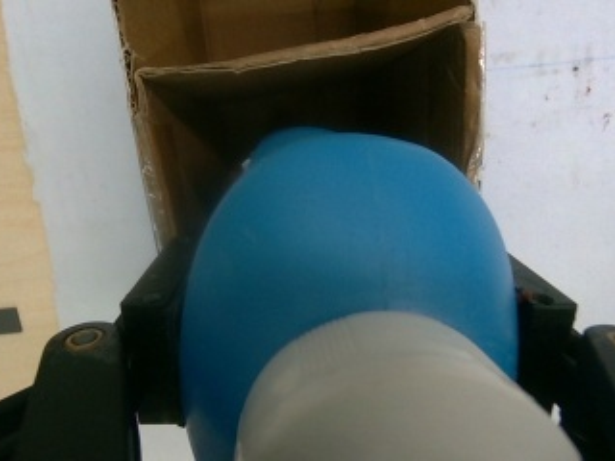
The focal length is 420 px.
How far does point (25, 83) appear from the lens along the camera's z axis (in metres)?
0.272

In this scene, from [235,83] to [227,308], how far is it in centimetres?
10.6

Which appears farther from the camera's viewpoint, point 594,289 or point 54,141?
point 594,289

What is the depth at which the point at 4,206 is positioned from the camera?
0.297 meters

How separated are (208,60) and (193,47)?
0.049 meters

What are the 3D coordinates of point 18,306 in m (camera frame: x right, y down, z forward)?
(-0.228, 0.060, 0.315)

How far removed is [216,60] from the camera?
26.5 cm

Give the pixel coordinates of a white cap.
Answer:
(383,394)

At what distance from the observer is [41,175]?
28.6 centimetres

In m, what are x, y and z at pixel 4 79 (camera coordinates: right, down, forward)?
(-0.210, -0.105, 0.276)

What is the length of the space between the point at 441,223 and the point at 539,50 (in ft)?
0.875

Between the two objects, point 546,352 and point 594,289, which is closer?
point 546,352

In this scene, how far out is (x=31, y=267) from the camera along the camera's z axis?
308 mm

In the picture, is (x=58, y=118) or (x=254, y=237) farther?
(x=58, y=118)

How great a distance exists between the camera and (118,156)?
285mm

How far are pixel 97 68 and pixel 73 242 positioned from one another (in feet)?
0.409

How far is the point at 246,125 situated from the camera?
0.272m

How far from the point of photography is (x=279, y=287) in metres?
0.070
